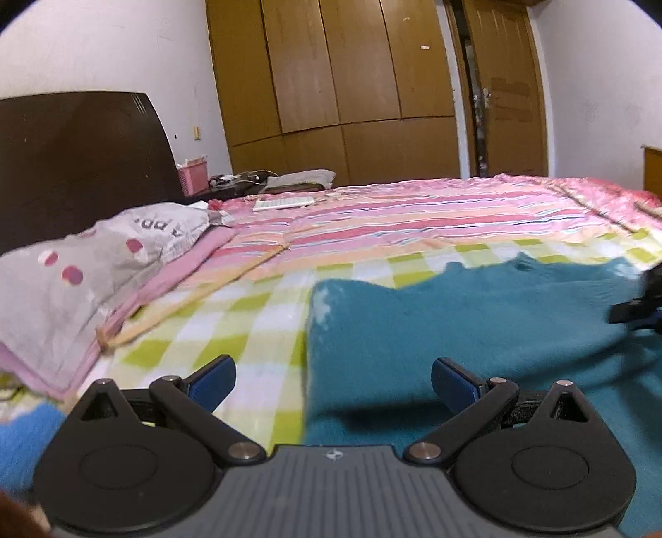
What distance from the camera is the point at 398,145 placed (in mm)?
1965

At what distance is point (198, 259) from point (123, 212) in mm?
256

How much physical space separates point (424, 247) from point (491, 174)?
2416mm

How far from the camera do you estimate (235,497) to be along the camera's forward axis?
0.045 m

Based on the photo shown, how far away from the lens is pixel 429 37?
1.560 meters

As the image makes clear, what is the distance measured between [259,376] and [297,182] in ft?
3.781

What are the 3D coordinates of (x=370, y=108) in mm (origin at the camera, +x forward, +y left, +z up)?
(1853, -254, 1220)

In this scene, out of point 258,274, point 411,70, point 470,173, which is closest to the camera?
point 258,274

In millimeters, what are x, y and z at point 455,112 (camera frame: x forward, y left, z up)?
(1831, -877, 1246)

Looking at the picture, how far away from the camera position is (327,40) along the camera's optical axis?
162.0 centimetres

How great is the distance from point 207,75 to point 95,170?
1.473m

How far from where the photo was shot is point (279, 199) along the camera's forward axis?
1.082 meters

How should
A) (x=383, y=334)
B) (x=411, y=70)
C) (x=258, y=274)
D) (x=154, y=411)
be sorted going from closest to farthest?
(x=154, y=411)
(x=383, y=334)
(x=258, y=274)
(x=411, y=70)

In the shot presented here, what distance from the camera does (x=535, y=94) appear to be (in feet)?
6.602

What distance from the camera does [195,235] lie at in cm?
65.1

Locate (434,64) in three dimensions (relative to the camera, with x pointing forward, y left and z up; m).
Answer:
(1.663, -0.707, 1.555)

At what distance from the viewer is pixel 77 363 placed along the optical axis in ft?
0.898

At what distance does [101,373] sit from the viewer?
28.2 centimetres

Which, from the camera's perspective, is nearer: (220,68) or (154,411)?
(154,411)

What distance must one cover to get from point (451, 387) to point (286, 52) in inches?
91.00

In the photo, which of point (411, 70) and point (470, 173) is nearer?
point (411, 70)

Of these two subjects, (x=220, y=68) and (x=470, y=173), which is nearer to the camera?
(x=220, y=68)

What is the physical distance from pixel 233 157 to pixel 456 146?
1.643 meters
